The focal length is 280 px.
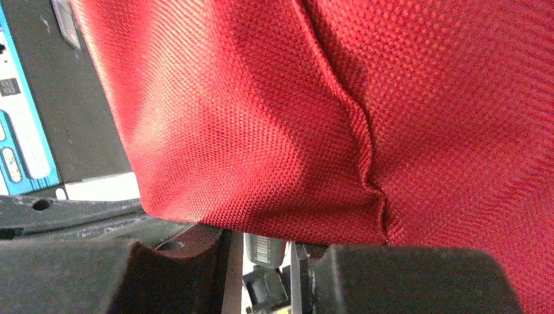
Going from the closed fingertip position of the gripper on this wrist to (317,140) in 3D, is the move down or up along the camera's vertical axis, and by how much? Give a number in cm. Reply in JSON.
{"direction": "up", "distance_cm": 2.3}

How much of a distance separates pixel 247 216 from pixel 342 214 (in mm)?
29

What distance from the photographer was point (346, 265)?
0.102ft

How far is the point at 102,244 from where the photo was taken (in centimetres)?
3.3

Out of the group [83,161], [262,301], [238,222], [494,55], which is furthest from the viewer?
[262,301]

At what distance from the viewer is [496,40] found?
6.2 cm

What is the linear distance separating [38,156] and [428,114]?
0.333 metres

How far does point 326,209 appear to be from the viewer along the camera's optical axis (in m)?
0.085

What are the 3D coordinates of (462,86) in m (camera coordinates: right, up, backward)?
(0.043, 0.016, -0.066)

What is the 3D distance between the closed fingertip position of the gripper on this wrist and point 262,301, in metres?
0.412

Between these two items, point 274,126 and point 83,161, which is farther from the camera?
point 83,161

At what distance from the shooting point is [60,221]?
144mm

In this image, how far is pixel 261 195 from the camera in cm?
8.3

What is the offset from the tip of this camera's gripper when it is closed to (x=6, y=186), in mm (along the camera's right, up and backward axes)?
(-249, -10, -111)

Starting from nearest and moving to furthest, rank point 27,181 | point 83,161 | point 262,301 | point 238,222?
point 238,222 → point 27,181 → point 83,161 → point 262,301

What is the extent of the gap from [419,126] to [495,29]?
0.026m

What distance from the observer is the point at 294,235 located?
82 millimetres

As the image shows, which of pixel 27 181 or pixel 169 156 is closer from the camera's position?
pixel 169 156

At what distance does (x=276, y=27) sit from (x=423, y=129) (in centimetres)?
4.5

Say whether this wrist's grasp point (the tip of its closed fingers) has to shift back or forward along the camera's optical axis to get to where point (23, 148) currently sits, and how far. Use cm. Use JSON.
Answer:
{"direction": "forward", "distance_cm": 11.5}

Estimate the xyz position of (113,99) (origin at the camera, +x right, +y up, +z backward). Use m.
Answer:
(-0.060, 0.020, -0.100)

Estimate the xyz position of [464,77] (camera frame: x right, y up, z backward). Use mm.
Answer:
(42, 18, -66)

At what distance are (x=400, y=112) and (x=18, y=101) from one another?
0.341m

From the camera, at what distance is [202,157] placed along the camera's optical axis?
90 mm

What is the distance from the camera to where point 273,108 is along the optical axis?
0.248 ft

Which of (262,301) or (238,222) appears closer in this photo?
(238,222)
